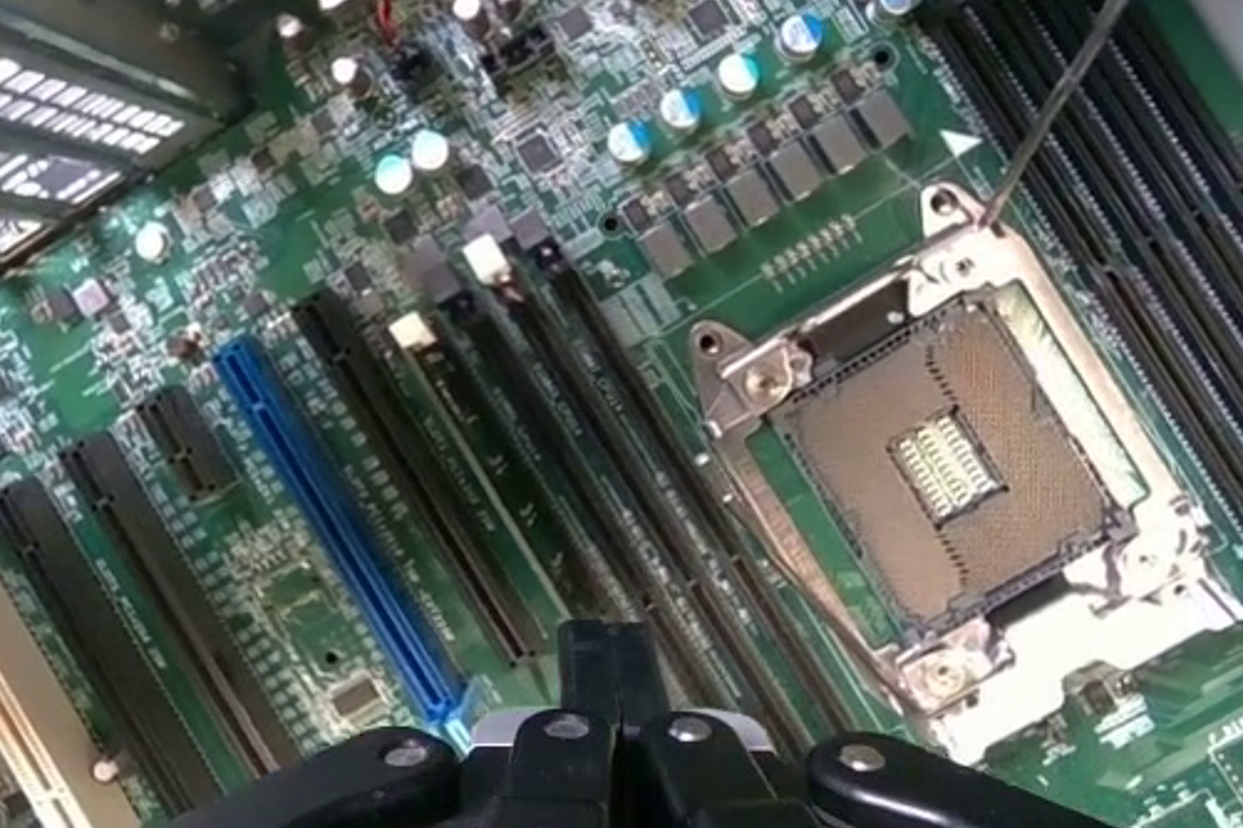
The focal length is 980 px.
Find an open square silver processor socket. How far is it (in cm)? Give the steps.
Pixel: (953, 459)
Opposite edges: (839, 298), (1078, 683)
Size in the image = √((1078 − 839)² + (683 − 298)²) = 453 px
Real size ≈ 9.0 cm
Depth = focal length × real size ÷ size in the image = 980 × 9.0 ÷ 453 = 19.5 cm
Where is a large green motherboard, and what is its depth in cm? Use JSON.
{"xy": [231, 397], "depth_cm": 20.8}
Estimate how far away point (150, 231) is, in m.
0.218
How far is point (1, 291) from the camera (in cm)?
22.3
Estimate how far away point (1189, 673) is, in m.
0.200
